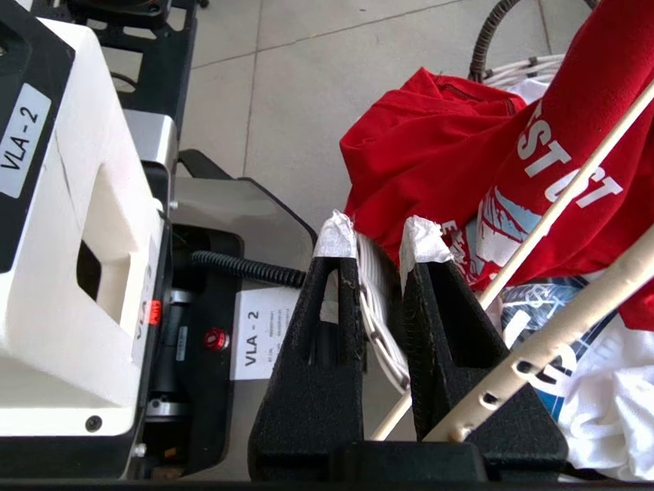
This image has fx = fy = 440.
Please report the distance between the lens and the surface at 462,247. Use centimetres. 32.8 centimetres
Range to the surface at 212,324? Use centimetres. 54.1 centimetres
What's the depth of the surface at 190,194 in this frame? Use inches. 24.5 inches
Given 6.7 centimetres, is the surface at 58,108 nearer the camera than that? no
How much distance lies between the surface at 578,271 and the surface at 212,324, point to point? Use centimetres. 40.1 centimetres
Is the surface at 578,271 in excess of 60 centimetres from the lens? no
